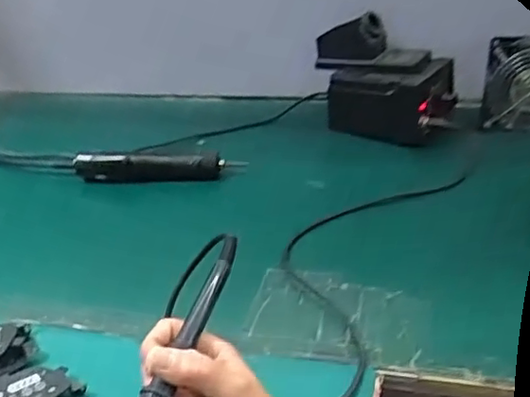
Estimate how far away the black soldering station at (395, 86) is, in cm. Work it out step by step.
Edge pixels: (315, 65), (454, 65)
Real size: about 19.6 cm
Apparent size = 454 - 315 = 139 px
Focal length: about 630 px
Depth = focal length * real size / apparent size = 630 * 19.6 / 139 = 88.8 cm
